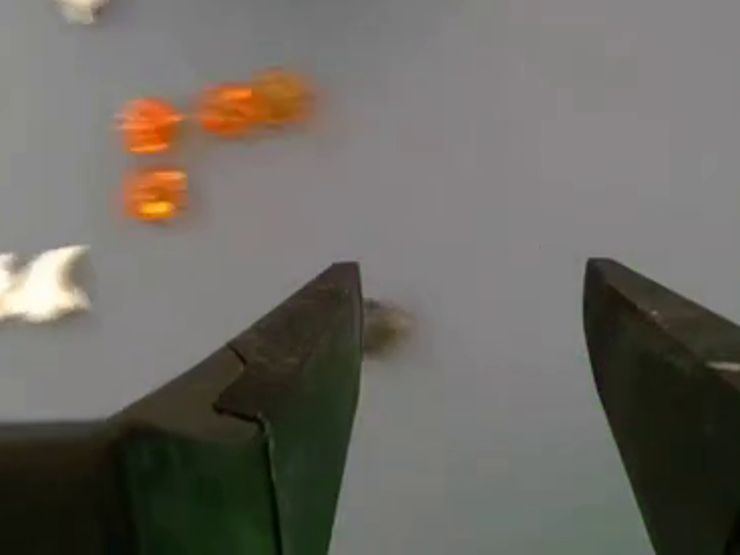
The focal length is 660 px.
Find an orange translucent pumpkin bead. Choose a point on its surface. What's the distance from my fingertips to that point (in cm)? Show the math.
Where the fingertips would meet: at (472, 307), depth ≈ 10.9 cm
Orange translucent pumpkin bead: at (151, 121), depth ≈ 27.0 cm
Forward = object depth − fingertip depth = 27.0 − 10.9 = 16.1 cm
Right of the fingertips ≈ -11.6 cm
Down from the fingertips ≈ -4.9 cm
Total distance = √(forward² + right² + down²) = √(16.1² + (-11.6)² + (-4.9)²) = 20.4 cm
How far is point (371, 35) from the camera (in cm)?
28.1
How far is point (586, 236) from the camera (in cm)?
24.6
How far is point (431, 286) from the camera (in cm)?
24.5
